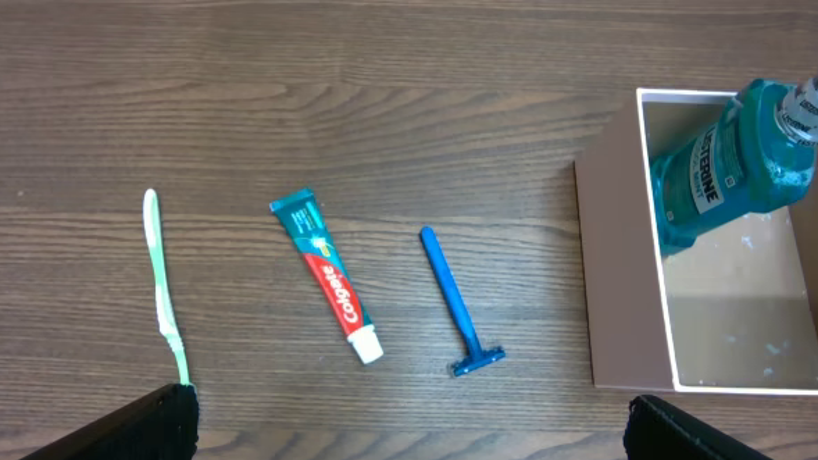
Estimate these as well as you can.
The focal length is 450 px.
In an upside-down mirrored copy of this picture, flipped only top to bottom, which half holds the blue Listerine bottle at (739,173): left or right?
=> right
If the blue Listerine bottle at (739,173) is to end up where the toothpaste tube is now, must it go left or right in the camera view?
=> left
